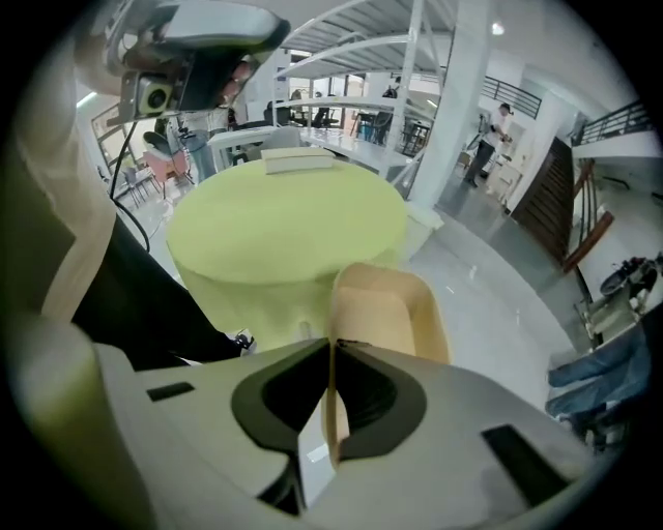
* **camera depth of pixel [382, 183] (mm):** 423
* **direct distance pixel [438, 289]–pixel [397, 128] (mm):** 1131
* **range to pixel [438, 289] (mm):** 1032
